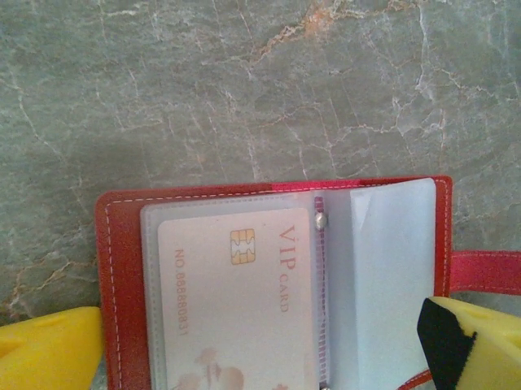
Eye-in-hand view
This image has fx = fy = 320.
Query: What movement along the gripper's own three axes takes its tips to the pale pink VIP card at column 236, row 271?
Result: 0.3in to the left / 0.2in up / 0.5in forward
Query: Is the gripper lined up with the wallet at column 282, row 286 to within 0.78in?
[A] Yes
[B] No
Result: A
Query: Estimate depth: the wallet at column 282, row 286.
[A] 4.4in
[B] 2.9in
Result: A
